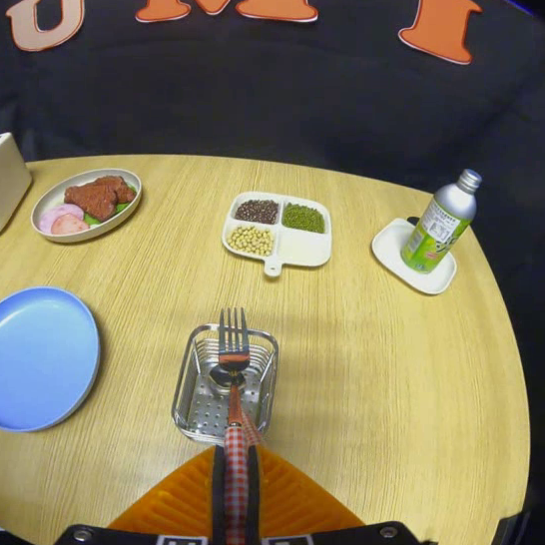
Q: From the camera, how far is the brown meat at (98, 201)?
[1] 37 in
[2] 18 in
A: [2]
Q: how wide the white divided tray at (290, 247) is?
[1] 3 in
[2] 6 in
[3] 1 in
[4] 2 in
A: [2]
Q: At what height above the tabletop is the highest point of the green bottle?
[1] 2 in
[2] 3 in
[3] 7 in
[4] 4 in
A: [3]
